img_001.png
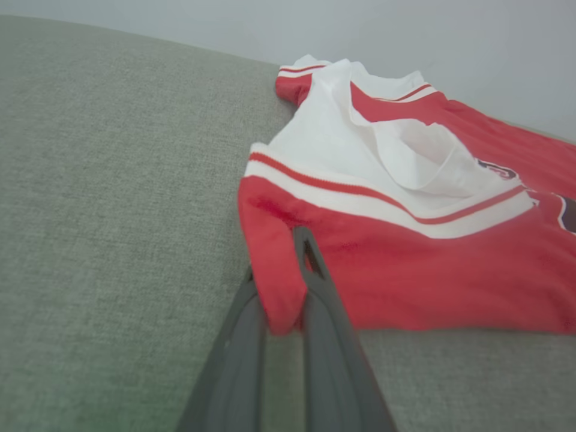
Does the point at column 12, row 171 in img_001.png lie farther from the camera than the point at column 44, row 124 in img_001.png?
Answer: No.
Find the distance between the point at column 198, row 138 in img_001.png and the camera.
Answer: 17.1 cm.
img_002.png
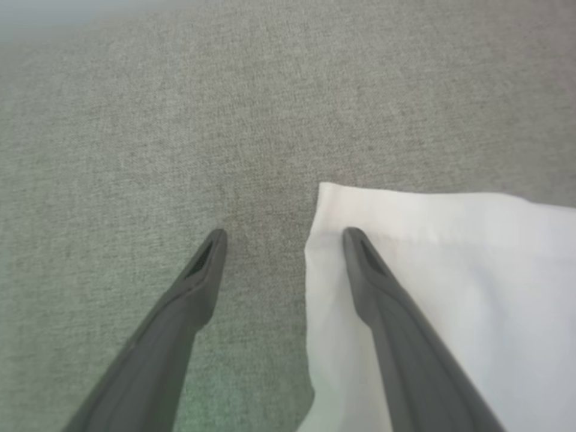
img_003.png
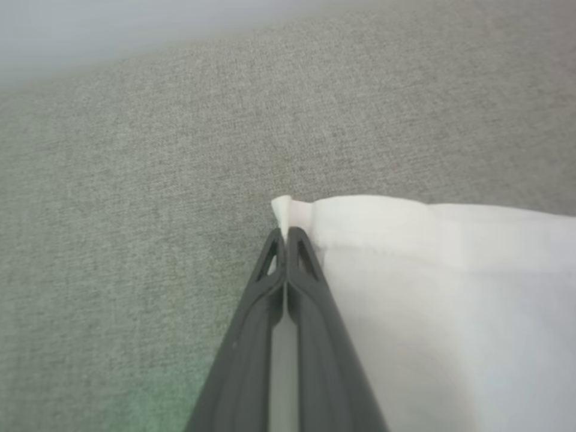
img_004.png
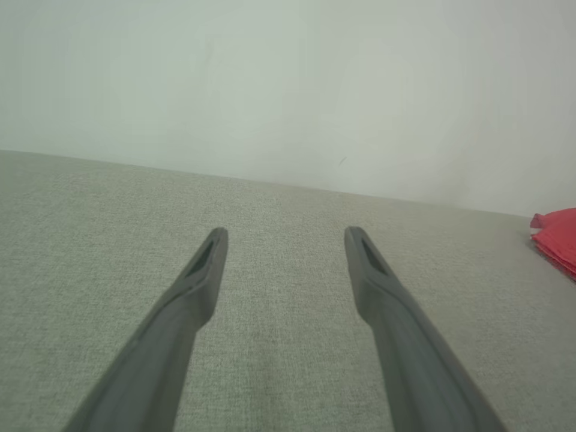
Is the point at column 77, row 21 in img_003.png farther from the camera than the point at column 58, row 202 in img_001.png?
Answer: Yes.
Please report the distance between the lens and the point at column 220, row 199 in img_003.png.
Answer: 10.8 cm.
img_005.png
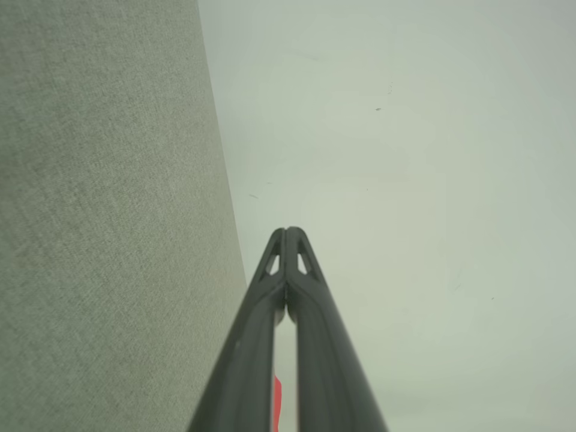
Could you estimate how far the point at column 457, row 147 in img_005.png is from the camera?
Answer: 51.5 cm.
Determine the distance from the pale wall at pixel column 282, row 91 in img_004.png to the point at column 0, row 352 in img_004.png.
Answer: 46.9 cm.
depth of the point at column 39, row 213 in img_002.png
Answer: 11.7 cm.
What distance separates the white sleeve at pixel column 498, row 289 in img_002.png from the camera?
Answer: 9.9 cm.
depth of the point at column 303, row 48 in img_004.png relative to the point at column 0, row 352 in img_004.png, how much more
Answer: 32.8 cm.
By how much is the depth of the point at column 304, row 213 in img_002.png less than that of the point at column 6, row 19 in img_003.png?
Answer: 11.8 cm.
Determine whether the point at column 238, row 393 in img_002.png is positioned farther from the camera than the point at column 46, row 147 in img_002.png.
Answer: No.
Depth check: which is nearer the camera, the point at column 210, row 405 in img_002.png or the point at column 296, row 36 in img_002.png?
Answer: The point at column 210, row 405 in img_002.png.
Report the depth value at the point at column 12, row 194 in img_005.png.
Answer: 13.2 cm.
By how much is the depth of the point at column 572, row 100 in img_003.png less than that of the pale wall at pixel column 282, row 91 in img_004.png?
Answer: 36.9 cm.
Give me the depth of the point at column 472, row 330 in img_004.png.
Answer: 22.3 cm.
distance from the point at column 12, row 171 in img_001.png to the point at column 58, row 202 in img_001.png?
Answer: 3.2 cm.
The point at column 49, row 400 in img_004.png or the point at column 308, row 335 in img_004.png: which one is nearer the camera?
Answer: The point at column 49, row 400 in img_004.png.
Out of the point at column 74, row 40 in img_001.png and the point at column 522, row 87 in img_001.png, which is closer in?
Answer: The point at column 74, row 40 in img_001.png.
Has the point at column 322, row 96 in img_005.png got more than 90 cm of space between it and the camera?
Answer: No.
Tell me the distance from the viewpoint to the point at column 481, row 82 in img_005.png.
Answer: 47.0 cm.
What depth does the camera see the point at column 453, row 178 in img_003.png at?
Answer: 10.5 cm.
